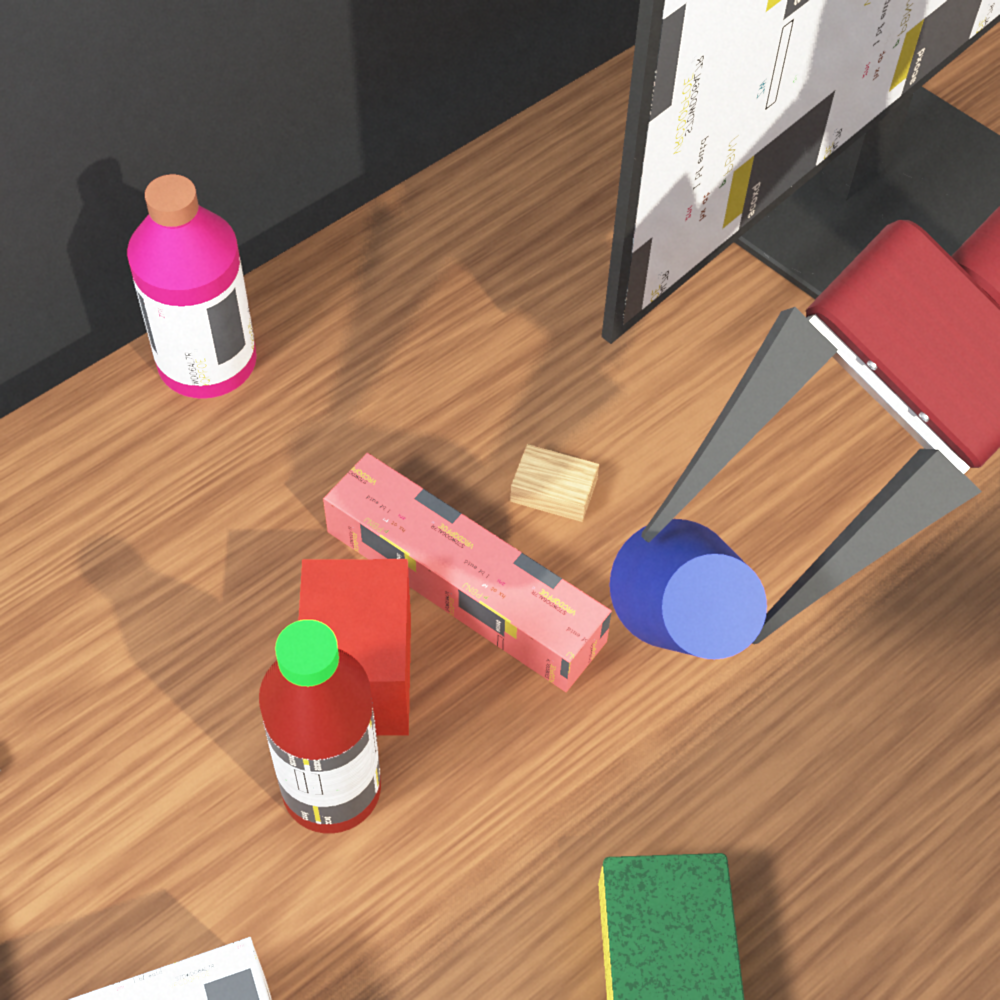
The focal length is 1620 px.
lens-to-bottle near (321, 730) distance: 818 mm.
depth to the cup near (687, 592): 704 mm.
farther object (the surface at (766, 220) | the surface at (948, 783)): The surface at (766, 220).
